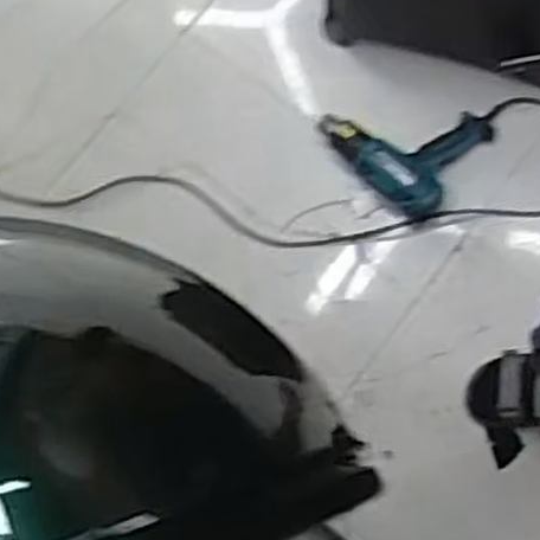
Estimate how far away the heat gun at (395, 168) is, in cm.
147.6
